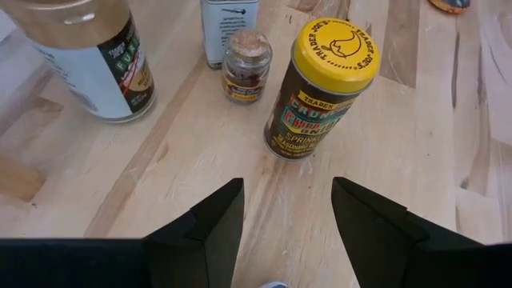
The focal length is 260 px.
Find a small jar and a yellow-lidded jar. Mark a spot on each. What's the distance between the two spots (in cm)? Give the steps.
Small jar: at (246, 65), depth ≈ 20.8 cm
Yellow-lidded jar: at (333, 67), depth ≈ 13.6 cm
Gap in the image plane ≈ 5.5 cm
Depth gap = 20.8 - 13.6 = 7.2 cm
Distance = sqrt(gap in the image plane^2 + depth gap^2) = sqrt(5.5^2 + 7.2^2) = 9.1 cm
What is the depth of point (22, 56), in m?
0.236
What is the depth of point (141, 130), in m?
0.223
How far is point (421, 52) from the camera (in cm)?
32.1
